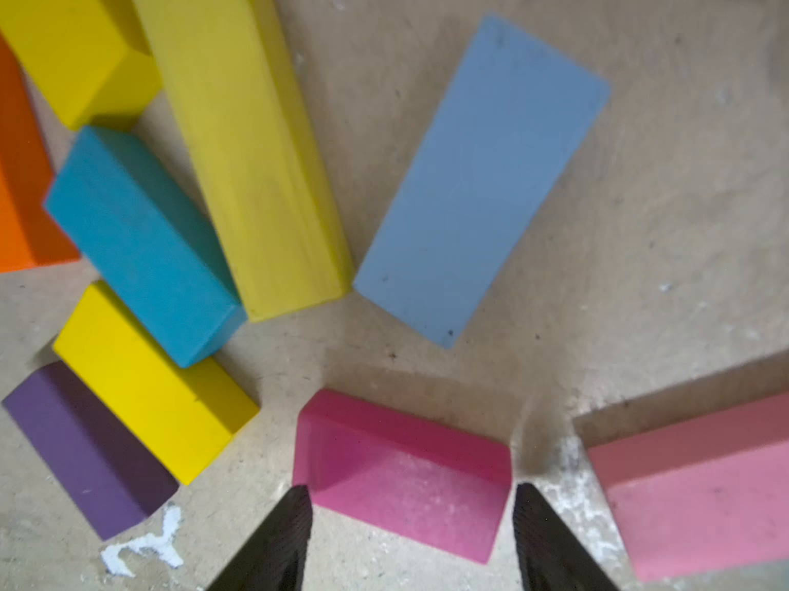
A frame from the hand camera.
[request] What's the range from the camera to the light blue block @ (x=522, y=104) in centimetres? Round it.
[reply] It's 7 cm away.
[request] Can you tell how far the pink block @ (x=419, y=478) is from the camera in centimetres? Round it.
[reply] Approximately 10 cm.
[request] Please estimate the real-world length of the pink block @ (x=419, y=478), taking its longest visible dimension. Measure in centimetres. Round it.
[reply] Roughly 6 cm.
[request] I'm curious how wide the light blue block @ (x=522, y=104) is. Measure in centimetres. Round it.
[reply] Just about 3 cm.
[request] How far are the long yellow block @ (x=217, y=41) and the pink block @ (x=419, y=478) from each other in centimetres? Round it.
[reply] Approximately 11 cm.
